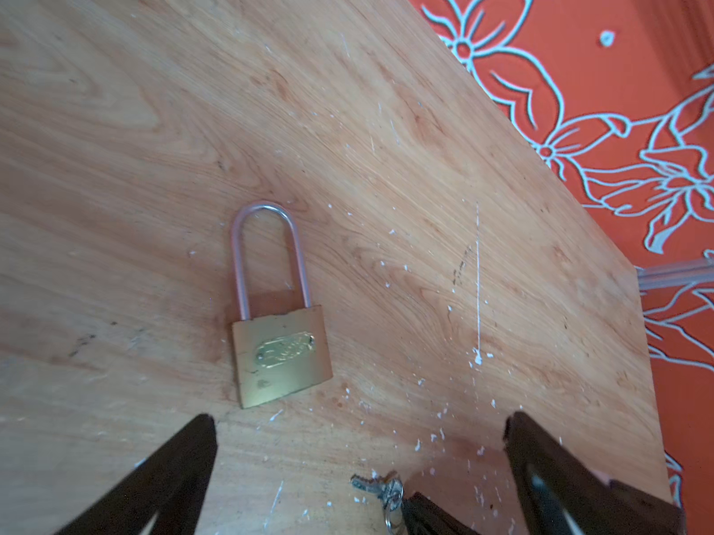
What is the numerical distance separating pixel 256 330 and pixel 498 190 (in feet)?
1.181

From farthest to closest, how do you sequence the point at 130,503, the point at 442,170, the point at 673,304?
the point at 673,304 > the point at 442,170 > the point at 130,503

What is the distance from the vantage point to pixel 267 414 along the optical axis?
0.185 metres

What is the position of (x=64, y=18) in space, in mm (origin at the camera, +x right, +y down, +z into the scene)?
(-163, -130, 164)

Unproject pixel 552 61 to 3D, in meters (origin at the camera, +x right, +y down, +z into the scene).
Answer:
(0.275, -0.272, 0.411)

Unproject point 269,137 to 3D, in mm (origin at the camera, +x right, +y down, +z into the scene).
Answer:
(-65, -91, 222)

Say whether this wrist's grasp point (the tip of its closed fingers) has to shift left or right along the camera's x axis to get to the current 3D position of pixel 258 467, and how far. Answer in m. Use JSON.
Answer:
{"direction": "left", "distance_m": 0.057}

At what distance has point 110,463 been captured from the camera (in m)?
0.142

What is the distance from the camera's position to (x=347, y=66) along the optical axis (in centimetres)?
28.4

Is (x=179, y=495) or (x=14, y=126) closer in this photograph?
(x=179, y=495)

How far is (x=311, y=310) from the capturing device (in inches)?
7.82

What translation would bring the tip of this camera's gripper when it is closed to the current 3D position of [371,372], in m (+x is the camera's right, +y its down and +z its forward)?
(0.011, 0.027, 0.136)

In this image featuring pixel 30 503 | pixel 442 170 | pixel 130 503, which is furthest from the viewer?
pixel 442 170

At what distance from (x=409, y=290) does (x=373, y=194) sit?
0.088 meters

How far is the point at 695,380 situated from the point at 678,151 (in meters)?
0.446

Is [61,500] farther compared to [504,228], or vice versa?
[504,228]

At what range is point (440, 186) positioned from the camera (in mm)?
329

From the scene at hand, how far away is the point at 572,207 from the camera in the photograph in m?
0.543

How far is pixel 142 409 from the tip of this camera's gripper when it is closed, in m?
0.122

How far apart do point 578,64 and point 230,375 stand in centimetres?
55.0

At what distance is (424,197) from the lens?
0.311m

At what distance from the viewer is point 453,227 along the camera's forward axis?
12.89 inches

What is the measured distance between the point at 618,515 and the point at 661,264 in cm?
91.3

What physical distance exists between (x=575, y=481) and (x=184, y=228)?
0.652 feet

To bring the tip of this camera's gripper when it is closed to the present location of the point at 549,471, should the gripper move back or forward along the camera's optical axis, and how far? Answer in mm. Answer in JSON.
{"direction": "back", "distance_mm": 19}

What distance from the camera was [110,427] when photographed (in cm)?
14.4
